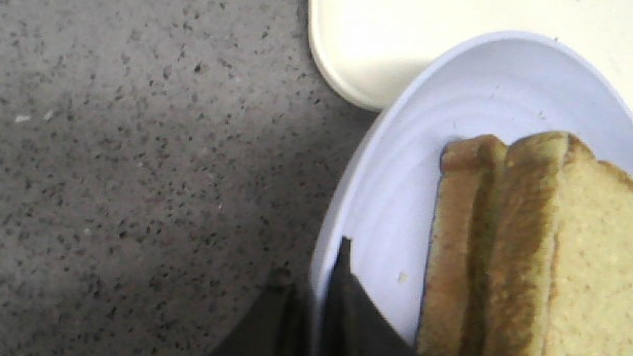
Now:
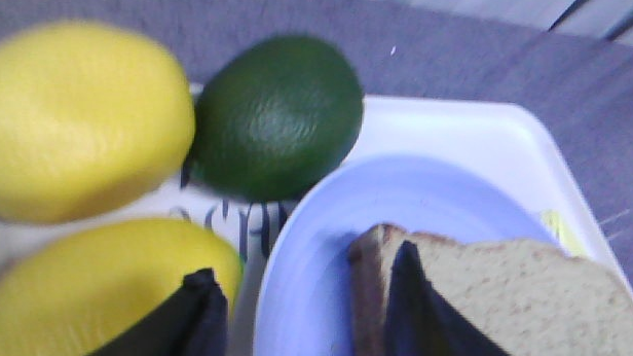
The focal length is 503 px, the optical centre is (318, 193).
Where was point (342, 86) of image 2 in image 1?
out of view
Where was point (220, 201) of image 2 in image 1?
out of view
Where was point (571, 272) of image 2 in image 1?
out of view
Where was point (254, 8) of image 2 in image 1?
out of view
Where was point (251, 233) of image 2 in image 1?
out of view
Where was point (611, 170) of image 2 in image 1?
out of view
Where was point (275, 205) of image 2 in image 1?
out of view
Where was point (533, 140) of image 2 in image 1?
out of view
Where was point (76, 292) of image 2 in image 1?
out of view
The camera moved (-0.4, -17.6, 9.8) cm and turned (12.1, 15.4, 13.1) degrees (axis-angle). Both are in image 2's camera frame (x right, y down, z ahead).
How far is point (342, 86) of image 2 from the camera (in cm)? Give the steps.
Match in image 1: out of view, so can't triangulate
Estimated depth ≈ 22.5 cm
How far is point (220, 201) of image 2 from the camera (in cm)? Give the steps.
Match in image 1: out of view, so can't triangulate
Estimated depth ≈ 24.1 cm
